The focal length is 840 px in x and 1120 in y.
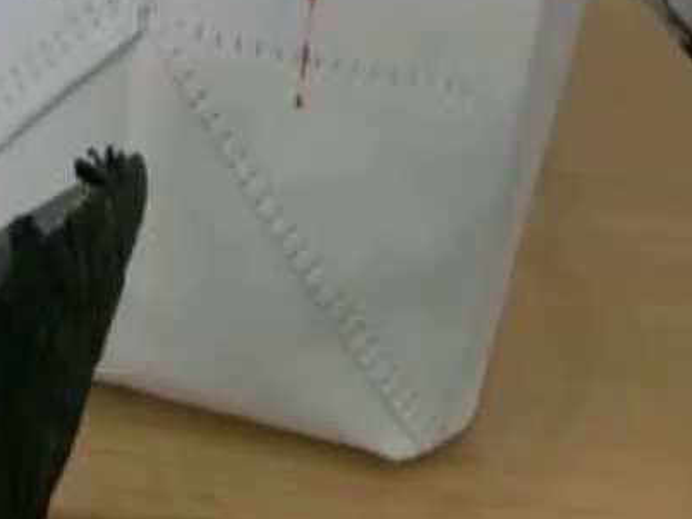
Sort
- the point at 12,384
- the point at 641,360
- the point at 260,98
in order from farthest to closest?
the point at 641,360 → the point at 260,98 → the point at 12,384

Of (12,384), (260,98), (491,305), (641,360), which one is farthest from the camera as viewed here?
(641,360)

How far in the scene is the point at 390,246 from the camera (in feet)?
0.77

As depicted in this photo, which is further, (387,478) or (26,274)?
(387,478)

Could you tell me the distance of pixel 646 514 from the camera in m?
0.27

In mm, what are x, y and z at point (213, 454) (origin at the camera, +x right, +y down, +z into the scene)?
(-39, 43, 260)

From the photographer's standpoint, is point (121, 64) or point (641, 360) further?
point (641, 360)

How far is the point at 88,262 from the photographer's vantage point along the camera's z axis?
110 millimetres

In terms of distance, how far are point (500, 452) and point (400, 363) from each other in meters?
0.05

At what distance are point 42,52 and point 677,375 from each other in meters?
0.24

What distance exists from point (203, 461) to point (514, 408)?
4.26 inches

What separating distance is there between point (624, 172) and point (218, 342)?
265 mm

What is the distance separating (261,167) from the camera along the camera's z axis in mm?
227

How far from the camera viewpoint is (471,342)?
0.26 m

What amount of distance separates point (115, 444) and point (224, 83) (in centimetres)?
9.1

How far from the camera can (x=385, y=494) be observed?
0.853ft

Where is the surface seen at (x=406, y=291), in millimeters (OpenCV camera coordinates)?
(18, 7, 241)

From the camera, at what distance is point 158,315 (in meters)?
0.25

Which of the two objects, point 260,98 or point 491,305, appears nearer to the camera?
point 260,98

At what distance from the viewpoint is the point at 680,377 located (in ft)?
1.05

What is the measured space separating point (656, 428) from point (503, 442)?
6.1 cm

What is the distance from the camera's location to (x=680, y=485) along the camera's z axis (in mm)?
281

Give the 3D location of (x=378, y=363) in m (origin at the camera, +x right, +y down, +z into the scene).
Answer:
(0.010, 0.023, 0.250)
